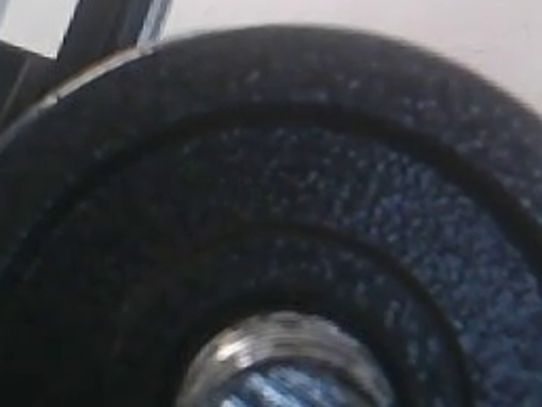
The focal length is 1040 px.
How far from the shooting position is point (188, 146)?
10.0 centimetres

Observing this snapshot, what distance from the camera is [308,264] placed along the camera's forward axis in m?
0.099

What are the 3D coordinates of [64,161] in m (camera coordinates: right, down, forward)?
(-0.020, -0.004, 0.100)

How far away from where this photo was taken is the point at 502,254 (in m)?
0.100

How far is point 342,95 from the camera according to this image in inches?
3.93

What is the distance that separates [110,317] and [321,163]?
0.025m

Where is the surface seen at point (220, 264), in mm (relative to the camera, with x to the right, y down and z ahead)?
(-5, 6, 99)

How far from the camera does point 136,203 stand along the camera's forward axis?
10.0 cm

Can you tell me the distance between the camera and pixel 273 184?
10.0cm

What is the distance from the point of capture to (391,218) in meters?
0.100

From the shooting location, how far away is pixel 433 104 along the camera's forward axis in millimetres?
100

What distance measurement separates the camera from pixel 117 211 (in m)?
0.100

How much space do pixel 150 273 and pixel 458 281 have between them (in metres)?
0.029

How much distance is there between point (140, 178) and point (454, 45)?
1.202 ft

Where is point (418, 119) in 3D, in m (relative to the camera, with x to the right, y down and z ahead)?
(0.014, -0.008, 0.100)
